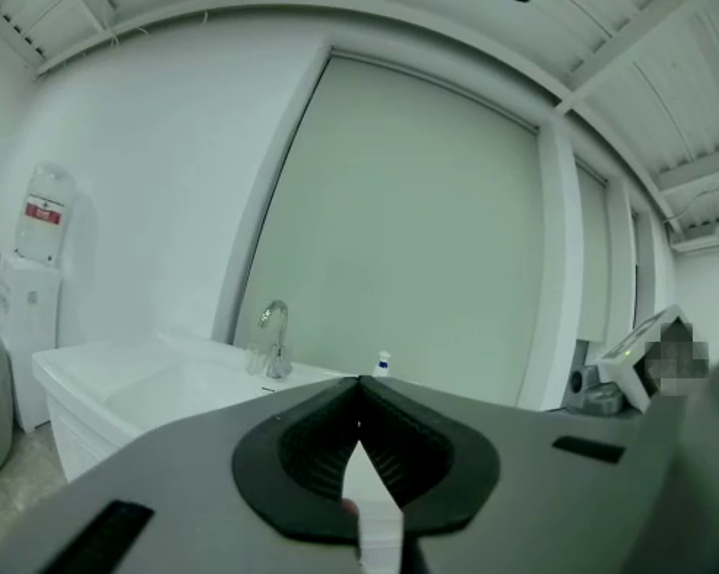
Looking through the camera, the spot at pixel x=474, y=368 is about 39.7 inches away.
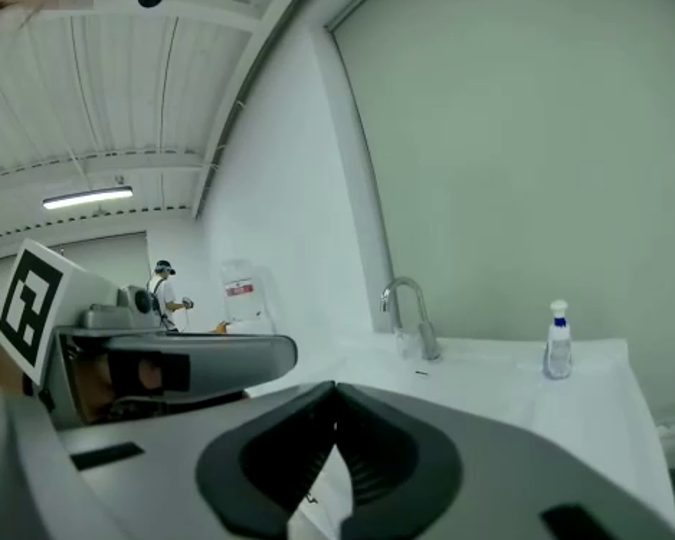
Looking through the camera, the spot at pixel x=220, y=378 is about 4.0 inches away.
